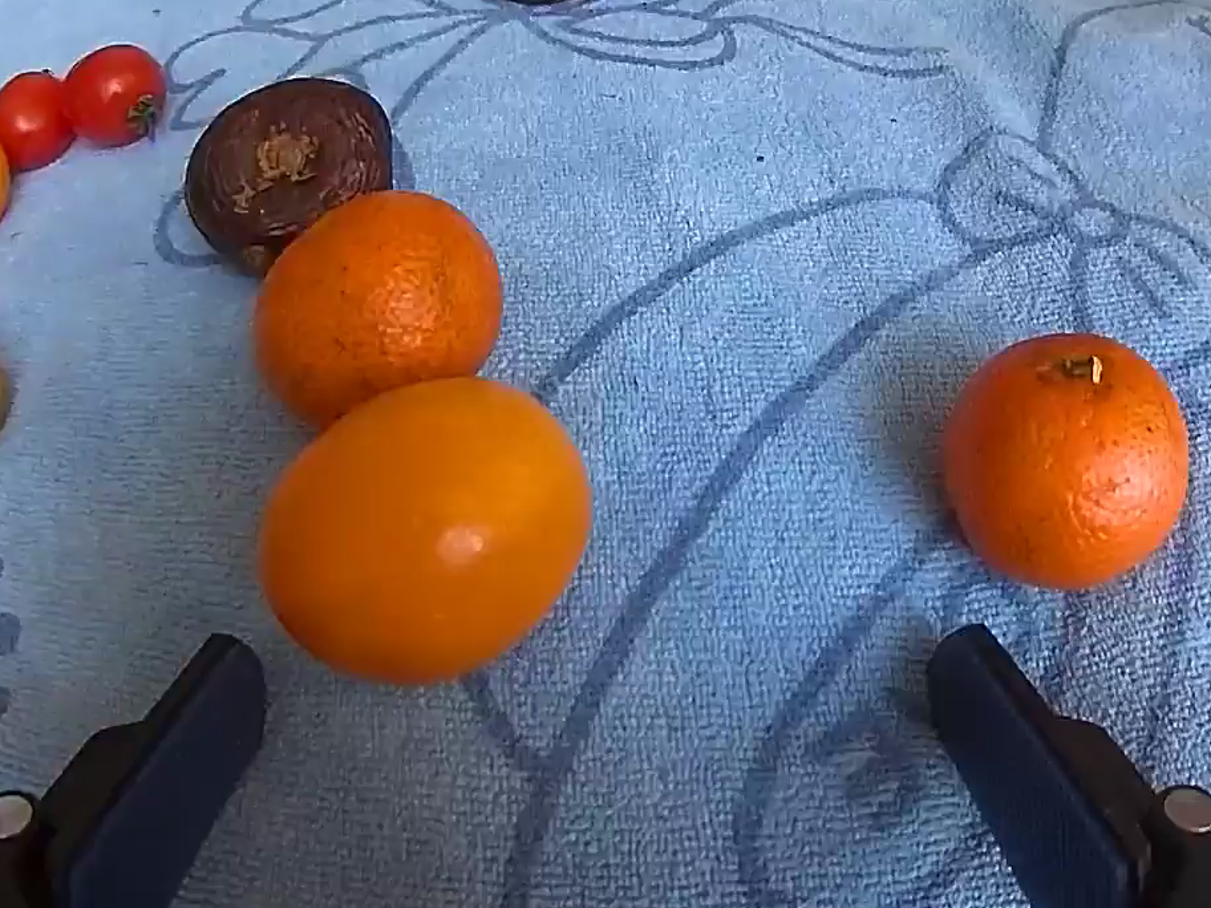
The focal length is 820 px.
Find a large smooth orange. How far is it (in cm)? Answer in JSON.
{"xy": [422, 535], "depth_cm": 9.0}
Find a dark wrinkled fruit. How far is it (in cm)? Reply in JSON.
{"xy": [306, 145], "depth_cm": 14.1}
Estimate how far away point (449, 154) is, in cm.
17.0
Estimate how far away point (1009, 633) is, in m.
0.109
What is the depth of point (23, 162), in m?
0.173
